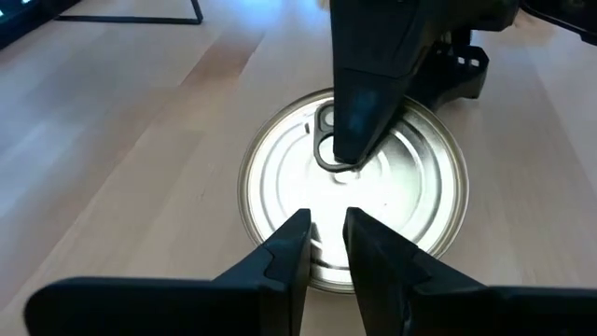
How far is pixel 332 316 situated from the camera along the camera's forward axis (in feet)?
0.368

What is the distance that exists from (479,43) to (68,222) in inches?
10.40

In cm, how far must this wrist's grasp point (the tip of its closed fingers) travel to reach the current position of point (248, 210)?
3.1

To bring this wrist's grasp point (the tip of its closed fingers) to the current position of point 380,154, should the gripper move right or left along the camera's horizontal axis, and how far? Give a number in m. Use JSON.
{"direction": "right", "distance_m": 0.020}

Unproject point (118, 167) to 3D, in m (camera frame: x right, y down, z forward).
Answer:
(-0.101, -0.002, 0.165)

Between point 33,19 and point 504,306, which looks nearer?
point 504,306

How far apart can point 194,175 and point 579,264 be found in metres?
0.171

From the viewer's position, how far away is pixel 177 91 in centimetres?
19.9

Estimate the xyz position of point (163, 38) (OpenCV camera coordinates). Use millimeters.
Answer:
(-111, -106, 242)

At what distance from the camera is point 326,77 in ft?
0.634

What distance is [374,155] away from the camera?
116mm

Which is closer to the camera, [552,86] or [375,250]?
[375,250]

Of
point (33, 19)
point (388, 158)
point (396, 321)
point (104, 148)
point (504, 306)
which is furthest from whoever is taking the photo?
point (33, 19)

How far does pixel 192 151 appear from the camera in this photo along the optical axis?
0.545ft

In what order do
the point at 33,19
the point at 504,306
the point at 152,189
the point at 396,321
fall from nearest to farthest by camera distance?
the point at 504,306, the point at 396,321, the point at 152,189, the point at 33,19

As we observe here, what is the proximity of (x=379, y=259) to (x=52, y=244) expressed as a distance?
0.498ft

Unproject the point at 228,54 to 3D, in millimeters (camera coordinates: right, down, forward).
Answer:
(-53, -85, 219)

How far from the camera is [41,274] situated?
0.132 m

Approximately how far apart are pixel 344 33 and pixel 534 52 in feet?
0.525

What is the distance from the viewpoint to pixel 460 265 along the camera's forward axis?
11.9 cm

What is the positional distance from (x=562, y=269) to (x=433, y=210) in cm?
6.1

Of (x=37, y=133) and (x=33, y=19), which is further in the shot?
(x=33, y=19)

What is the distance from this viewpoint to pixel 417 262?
6.7cm

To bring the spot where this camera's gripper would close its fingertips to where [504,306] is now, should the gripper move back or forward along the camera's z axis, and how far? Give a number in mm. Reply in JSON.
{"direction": "back", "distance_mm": 73}

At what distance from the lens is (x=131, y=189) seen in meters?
0.155

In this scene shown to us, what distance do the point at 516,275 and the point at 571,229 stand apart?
3.4 centimetres

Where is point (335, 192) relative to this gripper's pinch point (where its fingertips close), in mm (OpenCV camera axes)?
(3, -11, 3)
